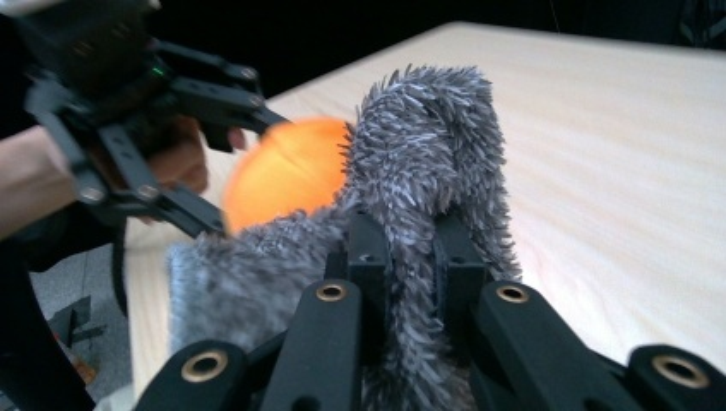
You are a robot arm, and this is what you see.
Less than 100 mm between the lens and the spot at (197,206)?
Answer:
no
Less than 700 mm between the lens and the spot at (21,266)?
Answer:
yes
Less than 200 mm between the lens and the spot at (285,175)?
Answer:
yes
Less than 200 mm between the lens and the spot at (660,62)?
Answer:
no
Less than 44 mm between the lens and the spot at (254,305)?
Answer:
no
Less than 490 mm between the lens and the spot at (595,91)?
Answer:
yes
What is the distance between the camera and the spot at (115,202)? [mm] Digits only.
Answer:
162
